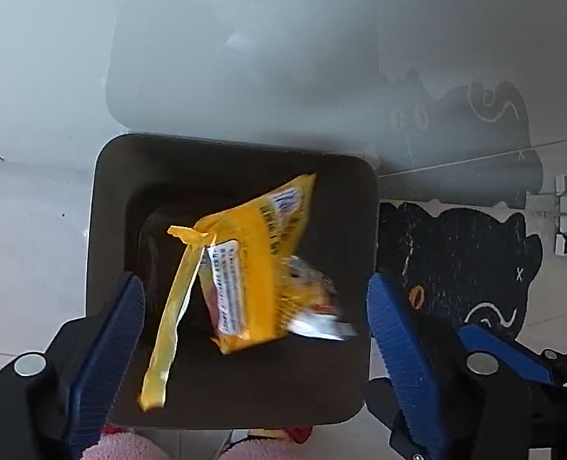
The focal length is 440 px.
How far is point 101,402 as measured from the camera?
79 millimetres

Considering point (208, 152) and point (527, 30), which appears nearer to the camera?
point (527, 30)

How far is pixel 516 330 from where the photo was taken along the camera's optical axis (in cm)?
92.9

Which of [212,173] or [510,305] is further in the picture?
[510,305]

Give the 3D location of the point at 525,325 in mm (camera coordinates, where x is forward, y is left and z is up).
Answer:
(945, -593, -251)

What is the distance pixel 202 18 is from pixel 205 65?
0.038 metres

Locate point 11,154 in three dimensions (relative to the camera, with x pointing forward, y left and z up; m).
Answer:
(0.413, 0.300, 0.075)

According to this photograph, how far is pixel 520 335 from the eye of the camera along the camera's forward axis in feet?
3.070

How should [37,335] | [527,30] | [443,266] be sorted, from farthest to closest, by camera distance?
[443,266] → [37,335] → [527,30]

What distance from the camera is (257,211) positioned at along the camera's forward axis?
185 mm

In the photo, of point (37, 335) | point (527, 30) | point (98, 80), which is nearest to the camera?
point (527, 30)

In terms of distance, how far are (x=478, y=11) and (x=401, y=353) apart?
0.089m

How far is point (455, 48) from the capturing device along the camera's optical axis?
0.124 m

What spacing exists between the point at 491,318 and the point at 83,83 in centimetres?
94.4

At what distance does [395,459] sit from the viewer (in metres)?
0.793

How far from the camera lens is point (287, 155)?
0.312m

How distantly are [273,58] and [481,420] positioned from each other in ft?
0.418

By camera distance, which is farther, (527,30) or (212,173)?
(212,173)

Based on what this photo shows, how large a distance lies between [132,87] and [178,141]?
0.318 ft

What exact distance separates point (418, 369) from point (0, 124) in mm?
311

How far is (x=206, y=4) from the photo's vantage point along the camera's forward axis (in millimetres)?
106

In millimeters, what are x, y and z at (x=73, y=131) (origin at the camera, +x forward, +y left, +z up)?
(288, 153, 69)

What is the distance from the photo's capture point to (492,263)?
34.77 inches
